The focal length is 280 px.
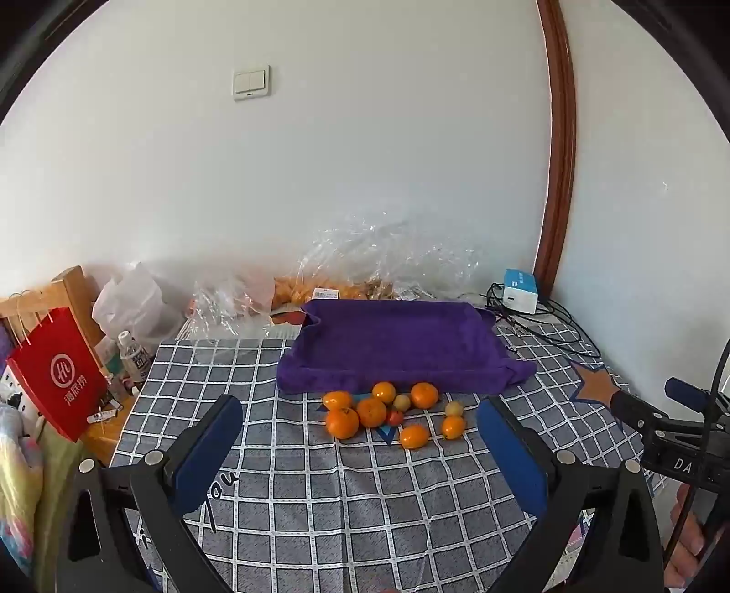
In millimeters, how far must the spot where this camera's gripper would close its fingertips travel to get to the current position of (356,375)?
263

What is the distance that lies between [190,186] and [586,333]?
1078mm

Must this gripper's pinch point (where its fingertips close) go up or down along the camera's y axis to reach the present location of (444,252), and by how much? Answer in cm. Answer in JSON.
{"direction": "up", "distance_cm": 18.0}

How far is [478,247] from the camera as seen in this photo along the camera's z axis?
0.63 metres

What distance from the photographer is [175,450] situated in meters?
0.06

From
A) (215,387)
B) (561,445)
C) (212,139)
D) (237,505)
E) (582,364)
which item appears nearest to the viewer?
(237,505)

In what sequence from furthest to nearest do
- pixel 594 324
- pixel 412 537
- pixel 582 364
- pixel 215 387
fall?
pixel 594 324 → pixel 582 364 → pixel 215 387 → pixel 412 537

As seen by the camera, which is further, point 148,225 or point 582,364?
point 148,225

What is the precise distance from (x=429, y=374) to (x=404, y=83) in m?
0.62

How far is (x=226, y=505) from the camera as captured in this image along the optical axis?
0.776 feet

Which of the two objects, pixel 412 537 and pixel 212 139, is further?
pixel 212 139

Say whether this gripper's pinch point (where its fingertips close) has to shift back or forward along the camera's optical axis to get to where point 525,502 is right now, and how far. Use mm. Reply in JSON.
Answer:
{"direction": "back", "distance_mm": 71}

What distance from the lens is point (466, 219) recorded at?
65.5 centimetres

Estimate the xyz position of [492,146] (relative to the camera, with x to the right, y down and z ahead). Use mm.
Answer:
(334, -430, 557)

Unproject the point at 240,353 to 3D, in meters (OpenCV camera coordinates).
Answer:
(-0.211, 0.063, 0.458)

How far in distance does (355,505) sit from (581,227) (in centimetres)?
80.0

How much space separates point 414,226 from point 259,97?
1.589 ft

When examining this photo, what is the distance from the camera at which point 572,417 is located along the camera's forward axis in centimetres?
32.4

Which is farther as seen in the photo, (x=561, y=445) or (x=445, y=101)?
(x=445, y=101)

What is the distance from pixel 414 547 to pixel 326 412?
8.48 inches

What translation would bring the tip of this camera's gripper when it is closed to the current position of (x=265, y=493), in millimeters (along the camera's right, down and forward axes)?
(-106, 162, 126)

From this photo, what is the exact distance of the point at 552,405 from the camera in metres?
0.35

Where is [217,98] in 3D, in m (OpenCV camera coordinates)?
(-0.327, -0.498, 0.432)

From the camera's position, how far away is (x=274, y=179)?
1.847 ft

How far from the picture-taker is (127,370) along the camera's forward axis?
44.9 cm

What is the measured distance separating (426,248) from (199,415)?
0.56 metres

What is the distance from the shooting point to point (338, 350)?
1.564 ft
